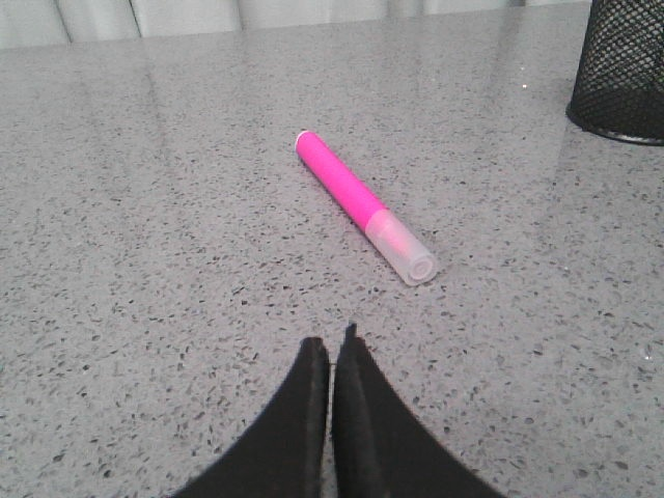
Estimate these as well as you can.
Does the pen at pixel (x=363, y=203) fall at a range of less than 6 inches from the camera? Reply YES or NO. NO.
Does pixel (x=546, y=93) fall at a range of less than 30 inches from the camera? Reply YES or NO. YES.
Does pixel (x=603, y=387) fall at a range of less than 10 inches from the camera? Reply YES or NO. YES.
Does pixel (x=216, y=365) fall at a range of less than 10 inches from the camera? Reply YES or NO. YES.
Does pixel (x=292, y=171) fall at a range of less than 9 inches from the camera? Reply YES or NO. NO.
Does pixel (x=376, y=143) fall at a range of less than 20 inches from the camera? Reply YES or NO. YES.
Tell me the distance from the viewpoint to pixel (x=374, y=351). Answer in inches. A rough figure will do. 7 inches.
